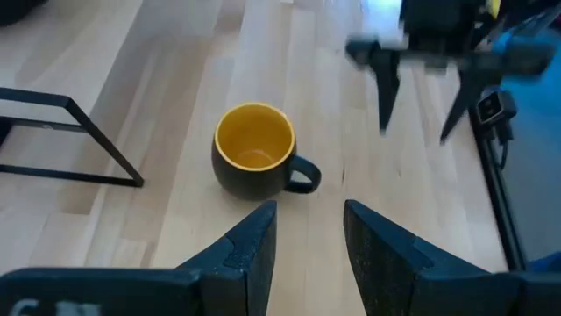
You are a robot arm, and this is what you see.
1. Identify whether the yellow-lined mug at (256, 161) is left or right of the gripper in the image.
left
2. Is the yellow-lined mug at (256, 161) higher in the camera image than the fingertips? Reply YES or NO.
YES
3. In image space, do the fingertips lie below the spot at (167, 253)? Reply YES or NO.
NO
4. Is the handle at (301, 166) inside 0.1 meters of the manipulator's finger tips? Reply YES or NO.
NO
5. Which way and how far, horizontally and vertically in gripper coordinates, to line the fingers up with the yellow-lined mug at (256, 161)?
left 0.046 meters; down 0.072 meters
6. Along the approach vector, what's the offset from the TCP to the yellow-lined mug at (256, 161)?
0.254 meters
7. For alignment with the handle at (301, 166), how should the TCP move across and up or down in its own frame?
right 0.009 meters; down 0.059 meters
